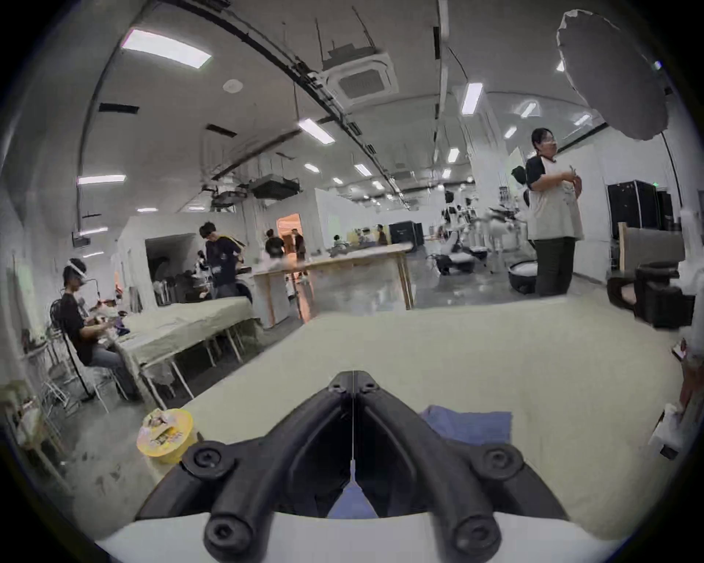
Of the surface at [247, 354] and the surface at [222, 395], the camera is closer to the surface at [222, 395].
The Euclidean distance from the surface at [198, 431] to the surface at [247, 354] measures 1548 millimetres.
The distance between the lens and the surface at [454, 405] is 389 millimetres.
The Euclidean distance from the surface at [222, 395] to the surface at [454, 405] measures 702 millimetres.
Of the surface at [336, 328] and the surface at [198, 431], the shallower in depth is the surface at [198, 431].
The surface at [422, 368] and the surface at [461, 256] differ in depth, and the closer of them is the surface at [422, 368].
